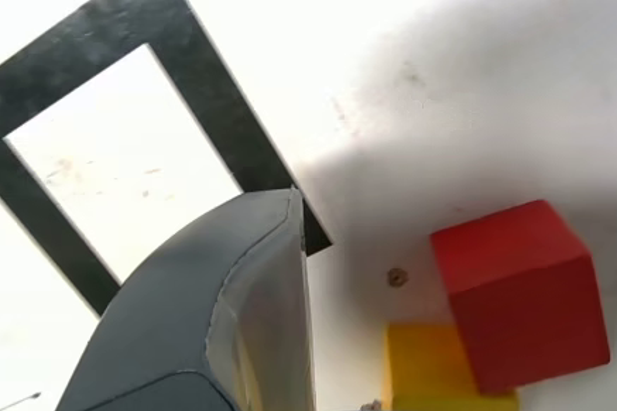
Input: Is the 0.081 m opening of the gripper wide enough for the red cube seen at (517,273)? (Y/N)
Output: Y
Input: Taking the red cube seen at (517,273) as the reference point, is the thin black strip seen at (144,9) to the right or to the left in the picture?
Output: Left
Input: In the image, is the thin black strip down or up with respect to the red cube seen at (517,273)?
Output: Up
